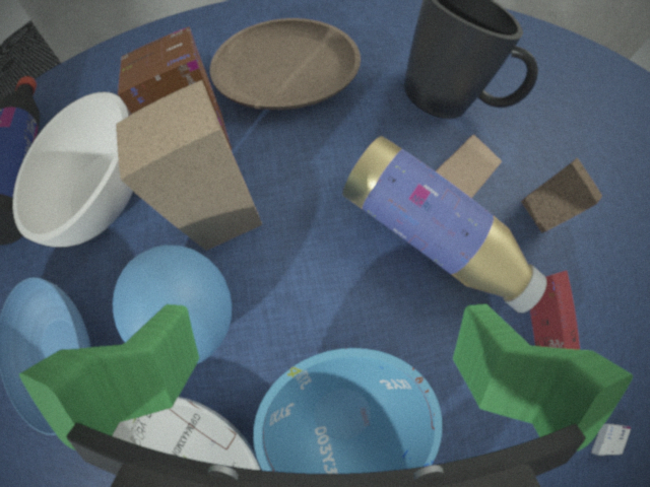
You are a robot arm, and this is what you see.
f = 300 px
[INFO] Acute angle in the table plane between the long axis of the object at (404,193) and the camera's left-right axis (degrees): 37
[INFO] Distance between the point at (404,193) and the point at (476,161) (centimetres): 9.7
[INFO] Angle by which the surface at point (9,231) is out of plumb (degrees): 0
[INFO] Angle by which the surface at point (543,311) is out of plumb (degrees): 0
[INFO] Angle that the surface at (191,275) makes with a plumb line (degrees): 41
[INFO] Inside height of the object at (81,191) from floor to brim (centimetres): 5.0
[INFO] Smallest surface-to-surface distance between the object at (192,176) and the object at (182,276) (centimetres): 0.7
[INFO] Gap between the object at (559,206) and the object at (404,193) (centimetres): 5.1
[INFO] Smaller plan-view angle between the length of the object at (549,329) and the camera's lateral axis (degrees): 82
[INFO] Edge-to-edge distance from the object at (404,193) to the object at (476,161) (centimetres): 1.2
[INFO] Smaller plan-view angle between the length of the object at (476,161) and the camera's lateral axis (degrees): 43
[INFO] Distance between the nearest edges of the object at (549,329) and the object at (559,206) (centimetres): 3.9
